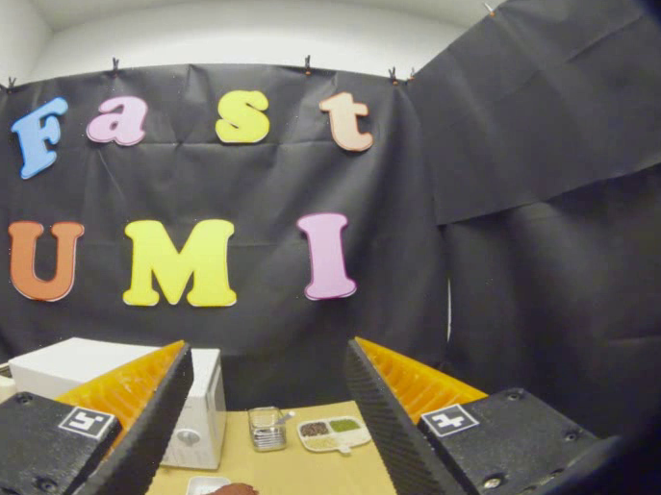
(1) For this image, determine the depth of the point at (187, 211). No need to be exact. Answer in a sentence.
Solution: The estimated depth of the point at (187, 211) from the camera is 89 cm.
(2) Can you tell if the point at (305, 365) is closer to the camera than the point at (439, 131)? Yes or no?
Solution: Yes.
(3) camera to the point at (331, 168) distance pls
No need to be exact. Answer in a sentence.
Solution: The distance from the camera to the point at (331, 168) is 106 cm.
